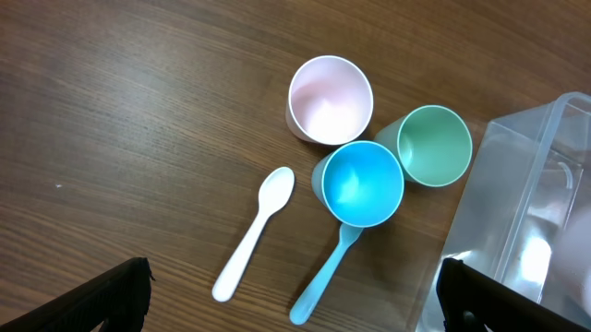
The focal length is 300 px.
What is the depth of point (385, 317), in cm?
35.4
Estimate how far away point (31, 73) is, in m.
0.294
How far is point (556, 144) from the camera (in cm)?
38.8
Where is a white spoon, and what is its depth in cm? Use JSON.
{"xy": [254, 234], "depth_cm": 32.2}
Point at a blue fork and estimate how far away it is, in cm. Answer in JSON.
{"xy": [322, 271], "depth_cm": 33.7}
